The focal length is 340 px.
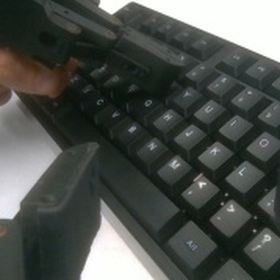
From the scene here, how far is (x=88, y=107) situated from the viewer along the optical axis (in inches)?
8.83

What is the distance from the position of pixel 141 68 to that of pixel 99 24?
0.114 feet

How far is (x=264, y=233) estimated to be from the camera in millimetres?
134

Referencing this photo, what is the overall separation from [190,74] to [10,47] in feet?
0.342

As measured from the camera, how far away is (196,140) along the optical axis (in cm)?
17.7

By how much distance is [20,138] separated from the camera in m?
0.250

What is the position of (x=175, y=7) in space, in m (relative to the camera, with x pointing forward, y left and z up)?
(0.301, -0.032, 0.118)

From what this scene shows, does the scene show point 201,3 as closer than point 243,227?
No

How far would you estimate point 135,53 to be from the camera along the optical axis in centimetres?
20.0

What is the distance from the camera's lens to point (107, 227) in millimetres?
178

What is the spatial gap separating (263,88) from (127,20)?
14.1 cm

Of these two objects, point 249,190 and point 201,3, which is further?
point 201,3

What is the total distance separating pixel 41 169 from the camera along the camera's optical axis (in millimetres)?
224

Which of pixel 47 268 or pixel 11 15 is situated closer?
pixel 47 268

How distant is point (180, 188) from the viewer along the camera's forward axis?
165mm

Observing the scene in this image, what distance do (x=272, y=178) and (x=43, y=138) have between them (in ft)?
0.520

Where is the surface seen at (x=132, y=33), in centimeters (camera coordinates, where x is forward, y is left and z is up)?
(20.9, 0.5, 6.5)
